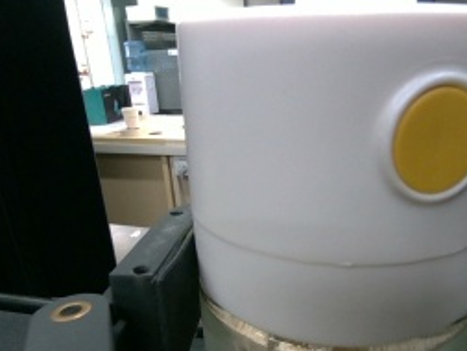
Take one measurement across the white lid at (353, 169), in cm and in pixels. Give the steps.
Real size: about 4.9 cm
Edge pixels: (352, 12), (356, 345)
Size in pixels = sqrt((356 - 352)^2 + (345 - 12)^2) = 333 px
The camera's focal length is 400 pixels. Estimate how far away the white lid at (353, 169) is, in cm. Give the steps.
Distance from the camera = focal length * real size / size in pixels = 400 * 4.9 / 333 = 5.9 cm
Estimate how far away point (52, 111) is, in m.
1.09
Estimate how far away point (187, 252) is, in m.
0.08
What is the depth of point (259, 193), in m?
0.06
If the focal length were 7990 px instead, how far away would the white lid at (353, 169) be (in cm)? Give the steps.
Distance from the camera = focal length * real size / size in pixels = 7990 * 4.9 / 333 = 117.6 cm
